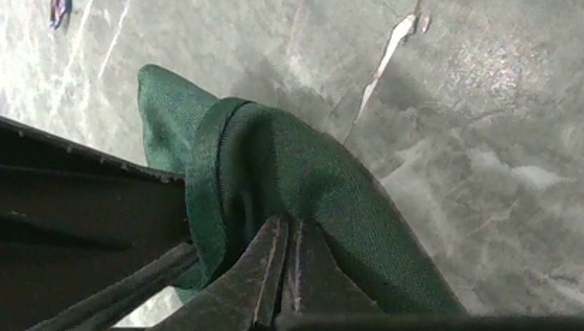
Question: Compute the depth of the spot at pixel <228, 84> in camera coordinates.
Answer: Roughly 7.3 inches.

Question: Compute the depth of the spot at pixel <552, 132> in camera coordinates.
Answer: Roughly 4.0 inches.

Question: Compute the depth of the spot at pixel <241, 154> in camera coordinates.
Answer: Roughly 6.0 inches.

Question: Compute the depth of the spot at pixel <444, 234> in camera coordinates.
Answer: Roughly 4.9 inches.

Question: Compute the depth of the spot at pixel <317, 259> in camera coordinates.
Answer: Roughly 4.4 inches.

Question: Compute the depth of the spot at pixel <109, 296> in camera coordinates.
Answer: Roughly 5.2 inches.

